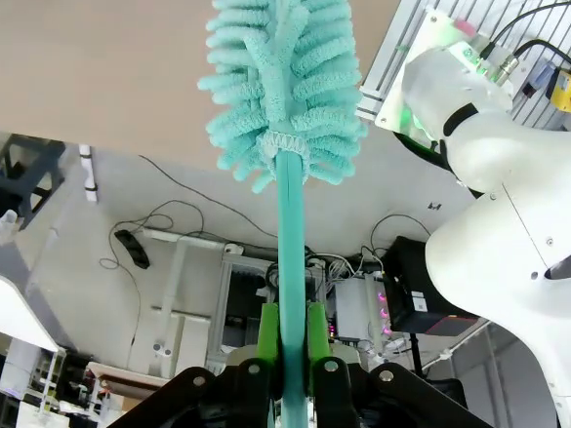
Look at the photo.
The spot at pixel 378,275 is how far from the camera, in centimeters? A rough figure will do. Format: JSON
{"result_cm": 214}
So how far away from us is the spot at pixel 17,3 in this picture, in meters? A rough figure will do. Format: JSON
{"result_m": 0.32}
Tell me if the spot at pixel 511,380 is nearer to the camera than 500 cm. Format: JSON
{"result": true}
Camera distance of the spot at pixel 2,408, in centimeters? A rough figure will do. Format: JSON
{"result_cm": 425}
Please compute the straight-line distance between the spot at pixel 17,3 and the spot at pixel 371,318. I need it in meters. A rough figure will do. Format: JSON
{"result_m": 2.10}
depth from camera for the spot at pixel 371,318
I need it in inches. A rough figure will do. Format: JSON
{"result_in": 78}
